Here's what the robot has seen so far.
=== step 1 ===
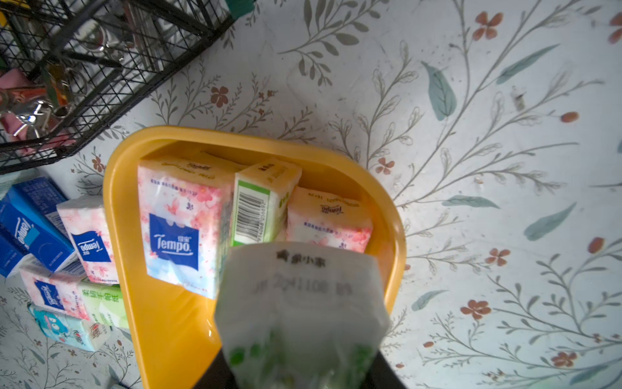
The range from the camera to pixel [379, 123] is 150 mm.
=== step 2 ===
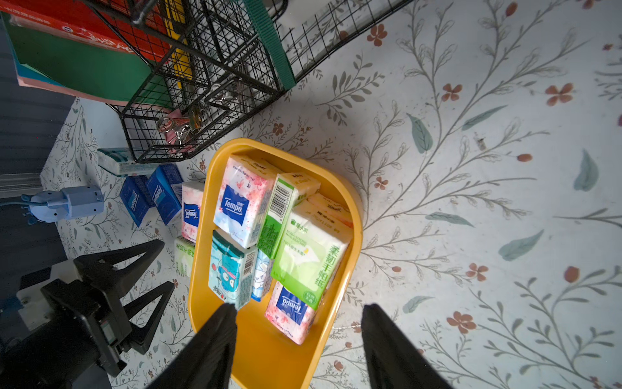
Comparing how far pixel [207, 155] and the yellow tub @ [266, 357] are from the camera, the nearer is the yellow tub @ [266, 357].
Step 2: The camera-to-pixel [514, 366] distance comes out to 184 mm.
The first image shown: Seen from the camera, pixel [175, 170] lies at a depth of 122 mm.
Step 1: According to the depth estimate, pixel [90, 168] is 210 mm from the camera.
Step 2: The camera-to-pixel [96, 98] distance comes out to 251 mm.
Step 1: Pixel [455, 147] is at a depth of 146 mm.
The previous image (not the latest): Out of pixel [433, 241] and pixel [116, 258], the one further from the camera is pixel [433, 241].
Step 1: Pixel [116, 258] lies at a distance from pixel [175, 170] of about 68 mm.
